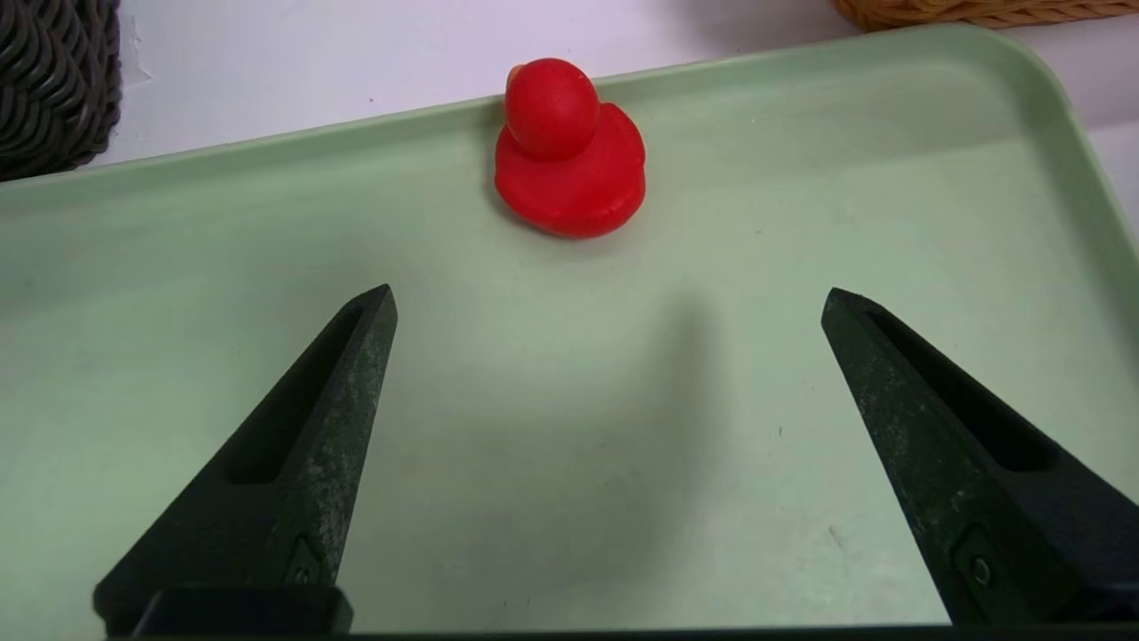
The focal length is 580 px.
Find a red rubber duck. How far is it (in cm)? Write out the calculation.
Location: (571, 148)
Opposite edges: (569, 63), (569, 237)
Span in pixels = 237 - 63 = 174 px
Physical span ≈ 4.9 cm
Depth = focal length * physical span / span in pixels = 580 * 4.9 / 174 = 16.3 cm
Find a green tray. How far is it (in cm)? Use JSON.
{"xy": [626, 479], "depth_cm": 16.7}
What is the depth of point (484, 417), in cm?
17.3
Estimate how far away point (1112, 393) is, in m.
0.171
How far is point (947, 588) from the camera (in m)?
0.084
